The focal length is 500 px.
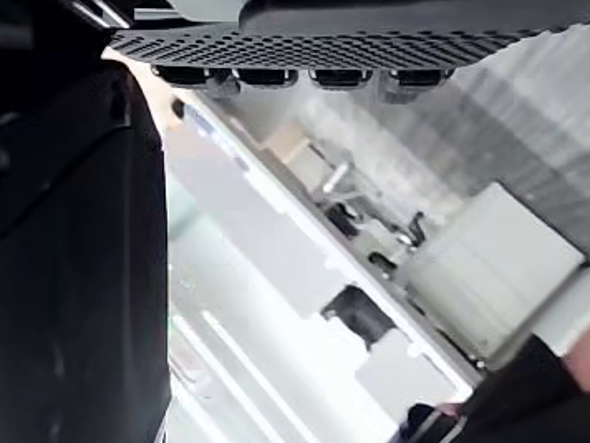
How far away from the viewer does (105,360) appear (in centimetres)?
6.2

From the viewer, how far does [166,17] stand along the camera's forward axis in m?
0.073

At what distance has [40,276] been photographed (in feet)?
0.161

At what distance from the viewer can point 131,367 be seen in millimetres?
70

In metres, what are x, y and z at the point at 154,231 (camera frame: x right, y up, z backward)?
(-0.021, -0.002, -0.075)

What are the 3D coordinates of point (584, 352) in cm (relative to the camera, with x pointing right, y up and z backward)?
(60.1, -27.1, -109.5)

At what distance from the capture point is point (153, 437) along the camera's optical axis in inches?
3.43

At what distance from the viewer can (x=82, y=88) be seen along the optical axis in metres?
0.053

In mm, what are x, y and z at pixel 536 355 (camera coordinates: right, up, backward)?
(480, -266, -1043)

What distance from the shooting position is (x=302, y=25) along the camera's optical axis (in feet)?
0.214

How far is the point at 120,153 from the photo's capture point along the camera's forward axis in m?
0.062

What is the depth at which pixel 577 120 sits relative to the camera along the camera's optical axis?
4.547ft

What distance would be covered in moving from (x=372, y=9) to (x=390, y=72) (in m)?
0.053

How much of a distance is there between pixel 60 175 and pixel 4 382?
21mm
